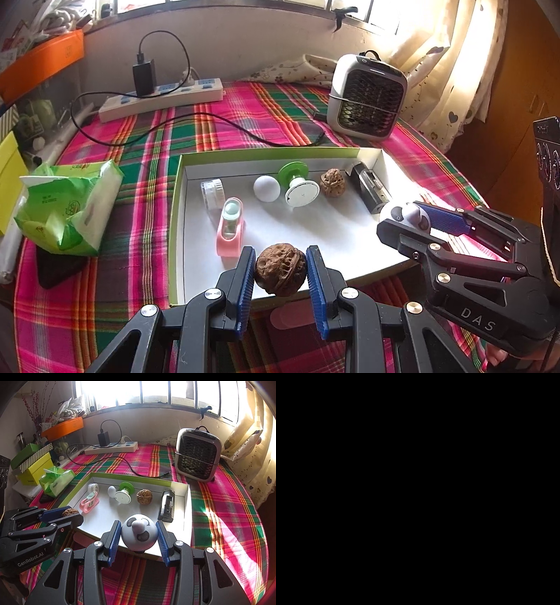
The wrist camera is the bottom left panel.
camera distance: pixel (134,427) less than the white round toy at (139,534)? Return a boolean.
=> false
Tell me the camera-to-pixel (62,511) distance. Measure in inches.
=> 5.3 inches
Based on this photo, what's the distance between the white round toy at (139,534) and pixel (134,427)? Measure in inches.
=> 21.7 inches
